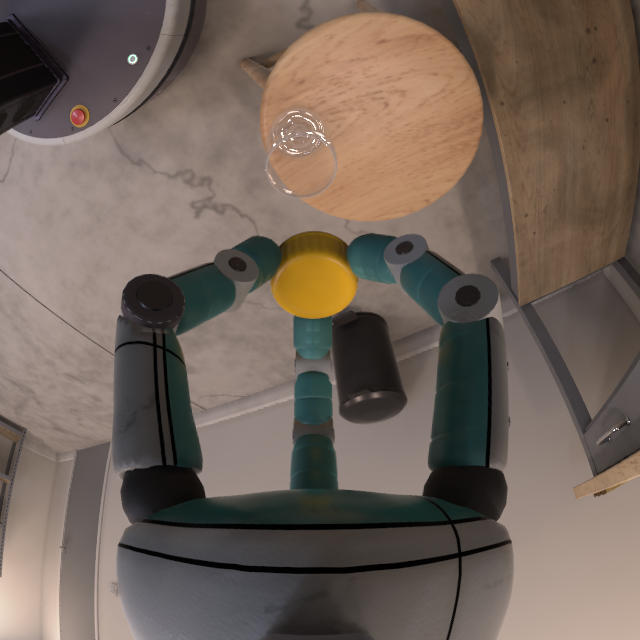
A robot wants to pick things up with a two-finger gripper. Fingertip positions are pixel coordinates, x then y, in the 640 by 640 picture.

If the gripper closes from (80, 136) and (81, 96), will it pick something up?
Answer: Yes

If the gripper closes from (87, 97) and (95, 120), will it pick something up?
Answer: No

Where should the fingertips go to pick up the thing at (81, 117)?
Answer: [[72, 100], [86, 131]]

